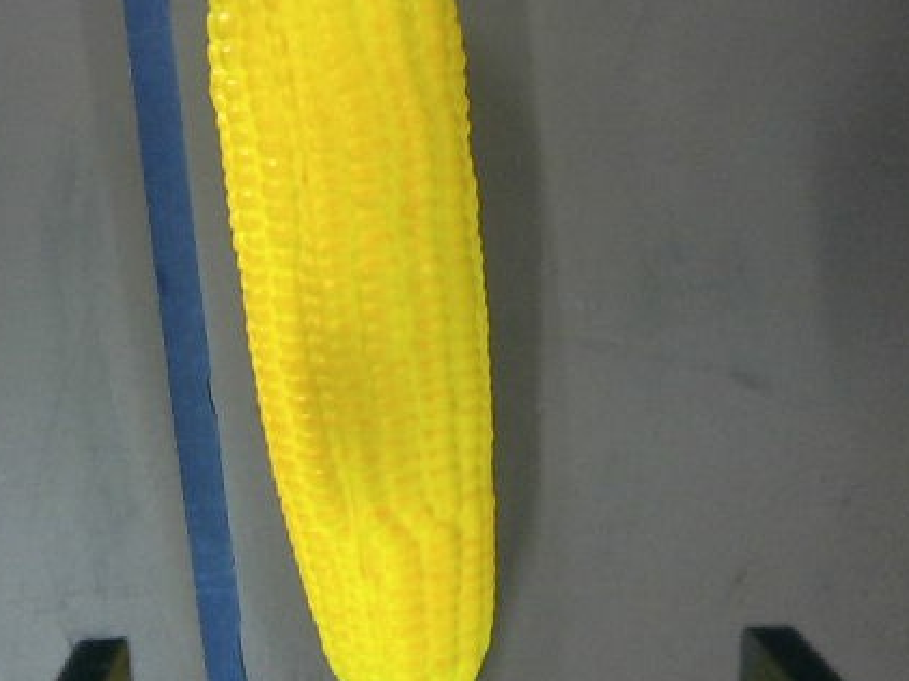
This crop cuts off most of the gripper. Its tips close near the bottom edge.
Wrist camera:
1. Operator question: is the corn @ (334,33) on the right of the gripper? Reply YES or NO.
NO
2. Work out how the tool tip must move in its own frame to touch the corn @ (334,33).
left by 0.6 inches, up by 4.0 inches, forward by 1.1 inches
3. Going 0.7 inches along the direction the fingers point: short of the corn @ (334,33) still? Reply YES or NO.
YES
